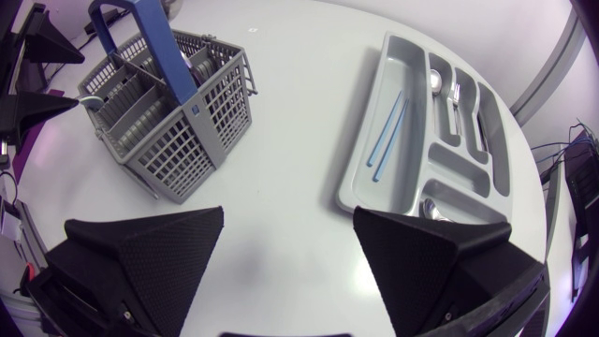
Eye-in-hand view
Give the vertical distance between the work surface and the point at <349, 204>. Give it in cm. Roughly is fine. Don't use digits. Three centimetres
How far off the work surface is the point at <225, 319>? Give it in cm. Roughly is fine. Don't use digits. Zero centimetres
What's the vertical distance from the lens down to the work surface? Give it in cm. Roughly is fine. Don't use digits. Twenty-three centimetres
